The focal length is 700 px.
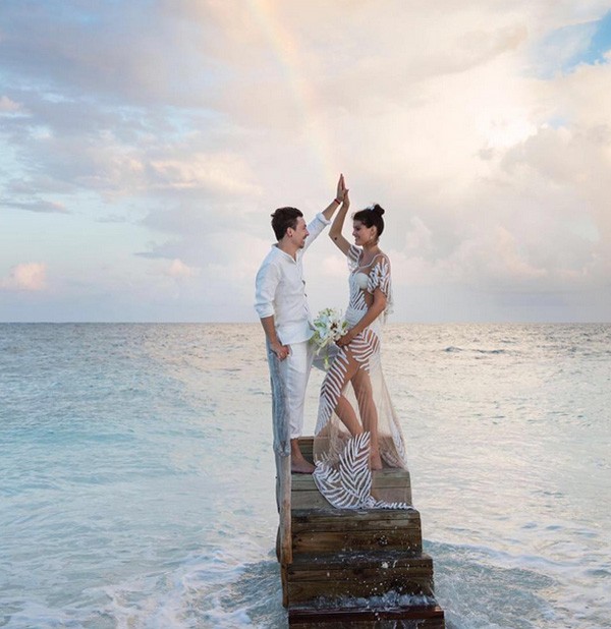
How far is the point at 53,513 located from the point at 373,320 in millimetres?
6315

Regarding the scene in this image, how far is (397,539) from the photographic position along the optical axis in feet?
18.3

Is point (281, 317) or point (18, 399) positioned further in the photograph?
point (18, 399)

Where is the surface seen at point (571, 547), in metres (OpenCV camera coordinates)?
(3.14, 2.74, 8.27)

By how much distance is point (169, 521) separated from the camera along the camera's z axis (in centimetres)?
957

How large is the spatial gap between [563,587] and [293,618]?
10.5ft

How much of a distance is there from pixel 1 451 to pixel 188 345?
42800mm

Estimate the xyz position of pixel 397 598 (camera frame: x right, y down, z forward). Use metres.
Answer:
(0.70, 2.17, 5.36)

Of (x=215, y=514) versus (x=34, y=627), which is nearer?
(x=34, y=627)

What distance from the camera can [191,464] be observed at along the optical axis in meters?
13.1

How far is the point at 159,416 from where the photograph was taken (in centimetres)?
1870

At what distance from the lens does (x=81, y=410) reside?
19625mm

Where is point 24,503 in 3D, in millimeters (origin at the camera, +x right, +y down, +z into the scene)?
(-4153, 2796, 10398)

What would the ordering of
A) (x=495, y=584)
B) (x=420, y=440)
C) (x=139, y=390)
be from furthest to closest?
(x=139, y=390), (x=420, y=440), (x=495, y=584)

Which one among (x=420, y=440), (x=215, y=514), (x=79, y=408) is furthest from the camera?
(x=79, y=408)

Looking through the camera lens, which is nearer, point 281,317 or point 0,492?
point 281,317

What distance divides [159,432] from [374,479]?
37.5 ft

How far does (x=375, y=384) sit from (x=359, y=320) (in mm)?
597

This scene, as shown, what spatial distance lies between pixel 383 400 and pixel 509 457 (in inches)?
325

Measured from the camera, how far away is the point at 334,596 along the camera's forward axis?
5.37m

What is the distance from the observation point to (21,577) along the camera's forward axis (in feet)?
24.5

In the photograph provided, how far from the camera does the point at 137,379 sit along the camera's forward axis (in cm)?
2845

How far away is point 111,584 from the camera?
7.27 m
